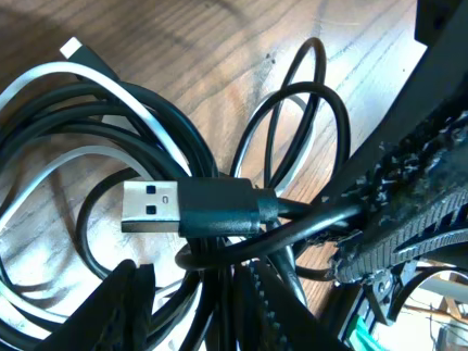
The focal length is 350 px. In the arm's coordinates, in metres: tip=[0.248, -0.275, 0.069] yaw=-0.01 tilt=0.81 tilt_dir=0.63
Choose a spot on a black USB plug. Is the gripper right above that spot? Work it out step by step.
Black USB plug: at (198, 208)
Spot straight below the gripper: (77, 230)
Offset right in the picture ≈ -0.003 m
Offset up in the picture ≈ 0.021 m
Picture right, in the arm's axes = (cos(yaw), sin(yaw)) = (cos(-0.01), sin(-0.01)) = (1.000, -0.010)
Picture up, in the arm's axes = (-sin(yaw), cos(yaw)) = (0.010, 1.000)
Move = offset right × picture right + offset up × picture up = -0.003 × (1.000, -0.010) + 0.021 × (0.010, 1.000) = (-0.003, 0.021) m
Goal = tip + move = (0.248, -0.275) + (-0.003, 0.021) = (0.245, -0.254) m
Length of the move = √((-0.003)² + 0.021²) = 0.021 m
Lined up (within 0.02 m)? 0.021 ≥ 0.02, so no
